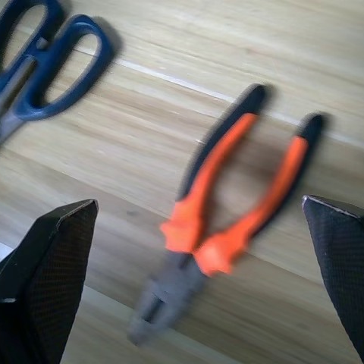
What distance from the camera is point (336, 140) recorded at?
6.56 inches

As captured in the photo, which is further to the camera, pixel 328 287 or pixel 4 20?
pixel 4 20

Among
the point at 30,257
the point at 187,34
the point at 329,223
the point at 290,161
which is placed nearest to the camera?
the point at 30,257

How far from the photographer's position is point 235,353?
16.4 centimetres

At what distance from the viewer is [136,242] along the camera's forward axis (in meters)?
0.18

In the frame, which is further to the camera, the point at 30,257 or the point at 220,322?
the point at 220,322

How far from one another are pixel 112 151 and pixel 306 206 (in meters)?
0.12

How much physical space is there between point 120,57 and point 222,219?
4.78 inches

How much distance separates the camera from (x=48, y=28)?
0.19m

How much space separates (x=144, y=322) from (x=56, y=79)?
164 millimetres

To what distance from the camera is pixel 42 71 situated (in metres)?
0.19

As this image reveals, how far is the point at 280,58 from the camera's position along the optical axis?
177 millimetres

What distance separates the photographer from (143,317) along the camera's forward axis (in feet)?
0.56

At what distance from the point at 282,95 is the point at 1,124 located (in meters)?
0.18

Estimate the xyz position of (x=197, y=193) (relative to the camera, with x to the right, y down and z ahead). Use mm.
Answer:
(8, 6, 158)

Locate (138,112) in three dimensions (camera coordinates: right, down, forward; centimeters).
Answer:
(-2.7, -4.4, 18.7)

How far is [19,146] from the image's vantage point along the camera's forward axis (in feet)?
0.64

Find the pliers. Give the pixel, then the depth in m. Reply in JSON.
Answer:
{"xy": [224, 247], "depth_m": 0.153}
